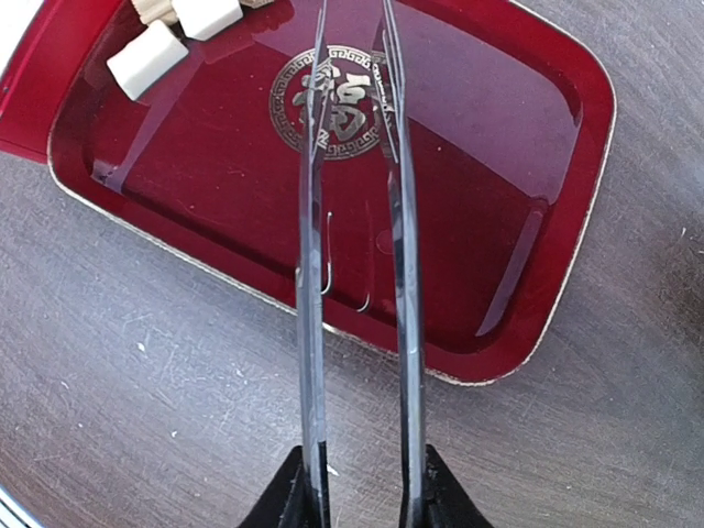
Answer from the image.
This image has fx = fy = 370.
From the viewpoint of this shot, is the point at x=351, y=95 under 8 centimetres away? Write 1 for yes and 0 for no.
0

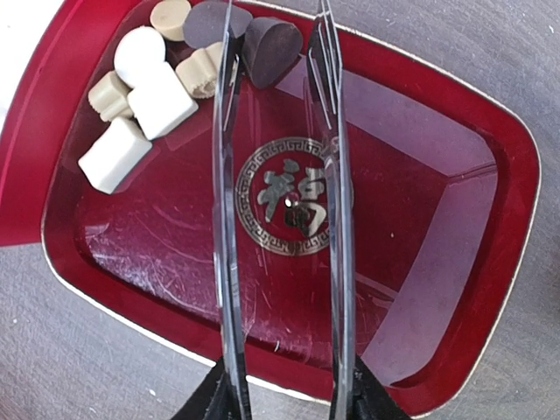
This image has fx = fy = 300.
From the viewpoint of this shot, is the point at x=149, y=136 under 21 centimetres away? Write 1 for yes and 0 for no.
1

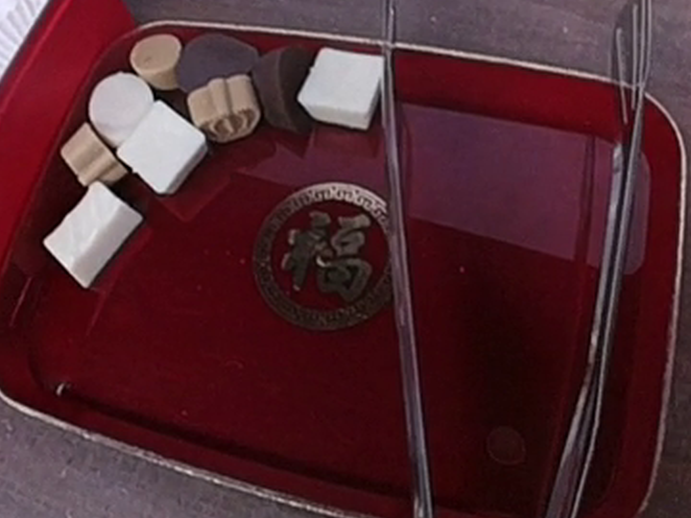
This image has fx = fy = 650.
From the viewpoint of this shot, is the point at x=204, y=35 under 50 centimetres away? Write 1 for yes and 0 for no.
1

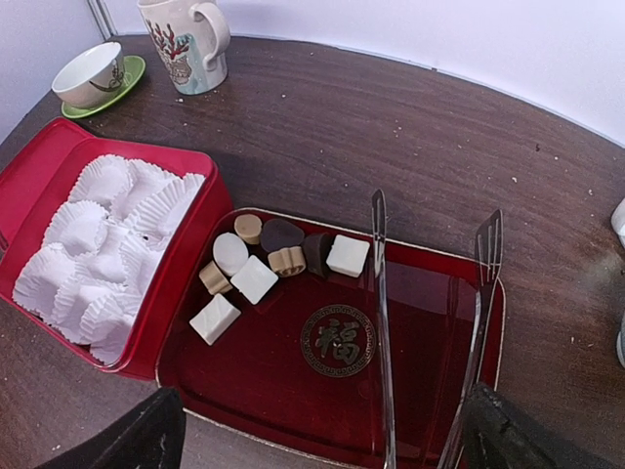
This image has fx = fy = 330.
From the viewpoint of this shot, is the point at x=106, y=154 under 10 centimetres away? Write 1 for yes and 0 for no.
0

